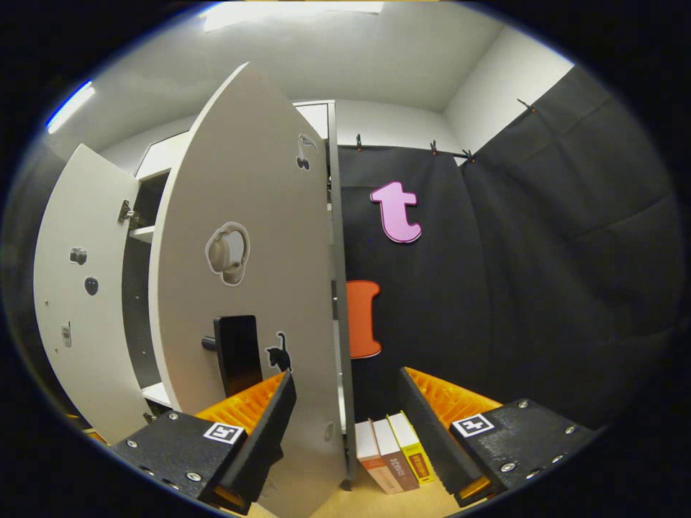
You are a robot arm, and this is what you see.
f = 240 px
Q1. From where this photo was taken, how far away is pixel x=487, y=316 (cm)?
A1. approx. 70.6 centimetres

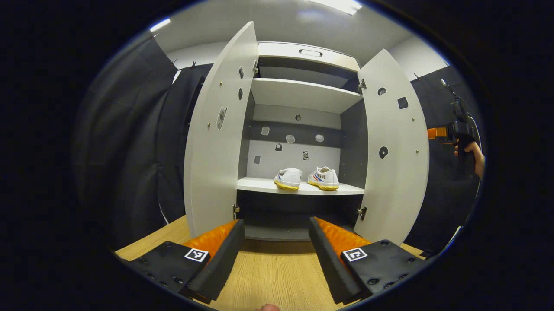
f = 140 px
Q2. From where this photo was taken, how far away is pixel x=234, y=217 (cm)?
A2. approx. 41.4 centimetres

